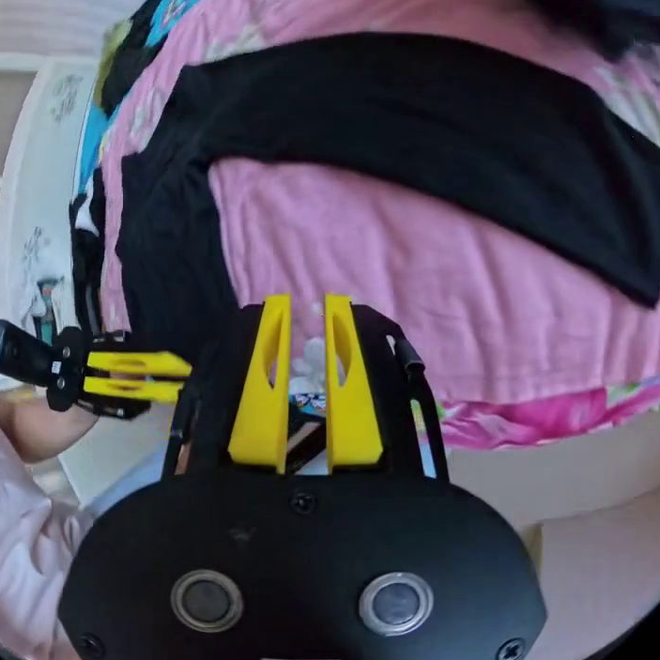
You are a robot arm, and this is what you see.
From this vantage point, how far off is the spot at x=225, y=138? The depth is 26 cm.
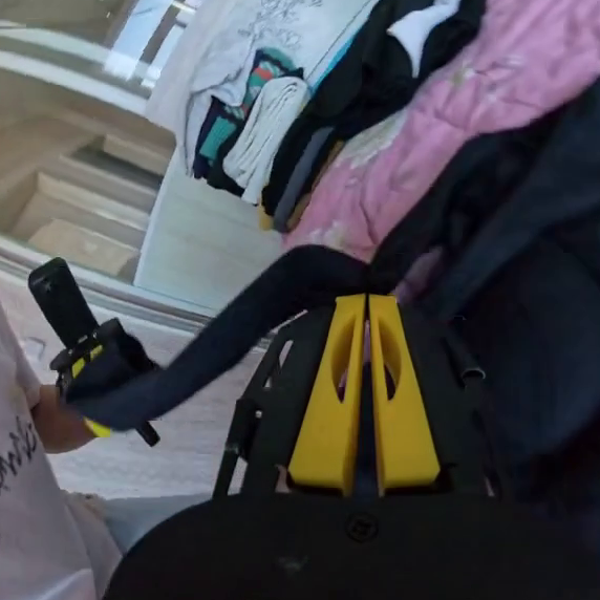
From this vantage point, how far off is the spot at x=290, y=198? The depth is 60 cm.
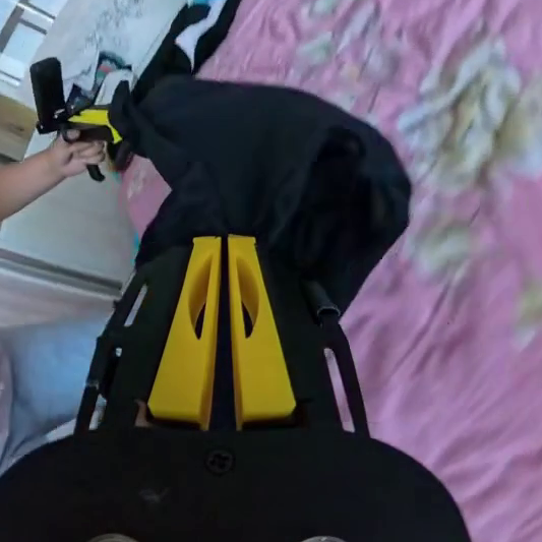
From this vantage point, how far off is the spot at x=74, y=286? The depth is 160 cm.
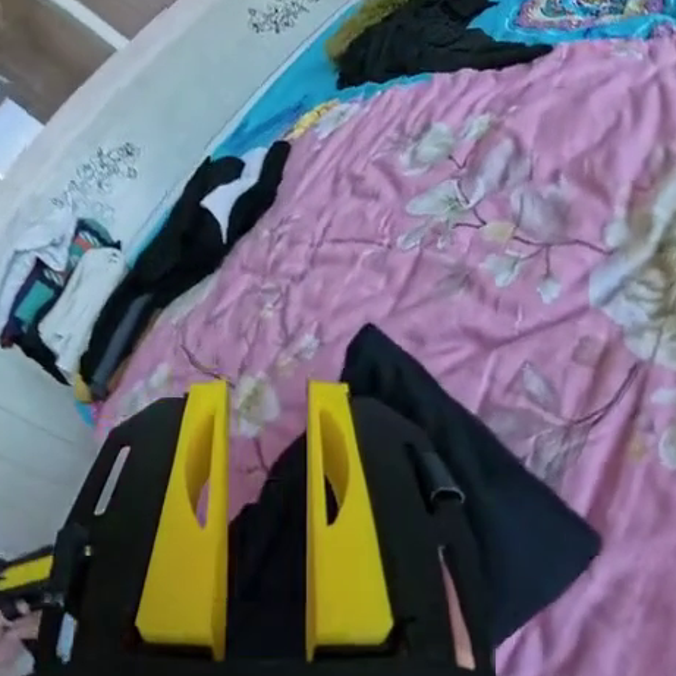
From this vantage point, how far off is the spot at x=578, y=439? The depth is 25 cm.
